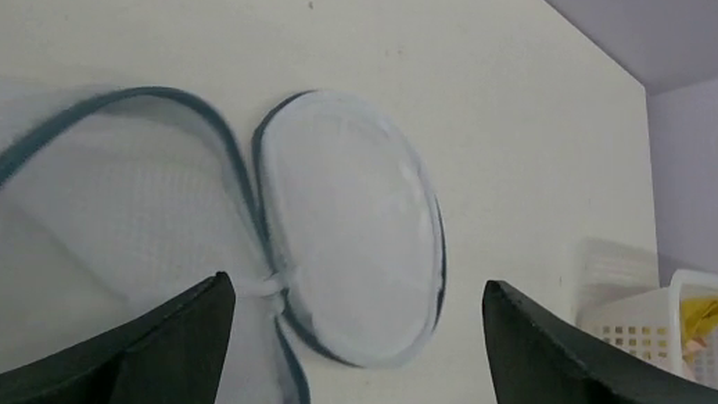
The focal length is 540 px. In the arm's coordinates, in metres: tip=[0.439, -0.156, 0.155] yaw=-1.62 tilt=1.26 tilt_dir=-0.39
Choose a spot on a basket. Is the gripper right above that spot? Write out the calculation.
Basket: at (639, 324)
Spot straight below the gripper: (142, 310)
Gap right in the picture: about 0.403 m
Gap up in the picture: about 0.010 m, after correcting for the viewing angle (in raw pixels, the point is below the landing spot)
Picture right, in the arm's axes = (cos(yaw), sin(yaw)) = (cos(-1.62), sin(-1.62)) = (-0.049, -0.999)
Picture up, in the arm's axes = (-sin(yaw), cos(yaw)) = (0.999, -0.049)
Move = gap right * picture right + gap up * picture up = 0.403 * (-0.049, -0.999) + 0.010 * (0.999, -0.049) = (-0.010, -0.403) m
Goal = tip + move = (0.439, -0.156) + (-0.010, -0.403) = (0.429, -0.559) m
Distance to move = sqrt((-0.010)^2 + (-0.403)^2) = 0.403 m
Lined up (within 0.02 m)? 0.403 >= 0.02, so no
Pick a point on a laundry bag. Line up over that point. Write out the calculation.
Laundry bag: at (104, 200)
Spot straight below the gripper: (142, 310)
Gap right in the picture: about -0.023 m
Gap up in the picture: about 0.046 m
Picture right, in the arm's axes = (cos(yaw), sin(yaw)) = (cos(-1.62), sin(-1.62)) = (-0.049, -0.999)
Picture up, in the arm's axes = (-sin(yaw), cos(yaw)) = (0.999, -0.049)
Move = gap right * picture right + gap up * picture up = -0.023 * (-0.049, -0.999) + 0.046 * (0.999, -0.049) = (0.047, 0.021) m
Goal = tip + move = (0.439, -0.156) + (0.047, 0.021) = (0.486, -0.135) m
Distance to move = sqrt(0.047^2 + 0.021^2) = 0.051 m
Lined up to begin with (within 0.02 m)? 0.051 >= 0.02, so no
